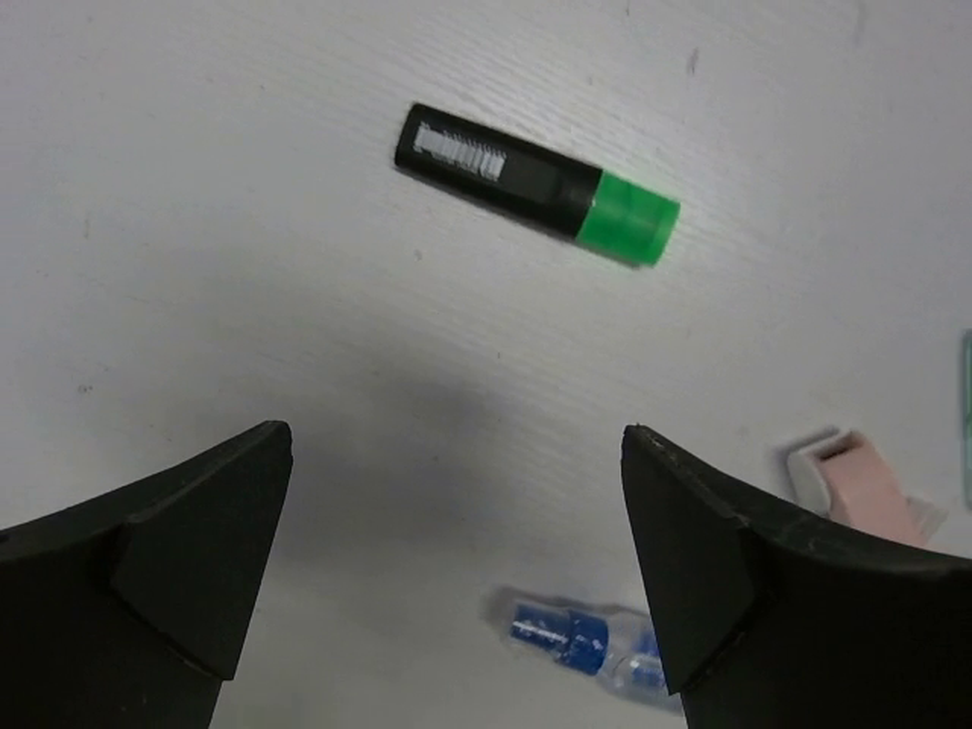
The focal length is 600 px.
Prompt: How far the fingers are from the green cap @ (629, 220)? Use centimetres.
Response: 11.5 centimeters.

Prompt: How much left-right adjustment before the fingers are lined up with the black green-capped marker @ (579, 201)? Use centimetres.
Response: 4.2 centimeters to the right.

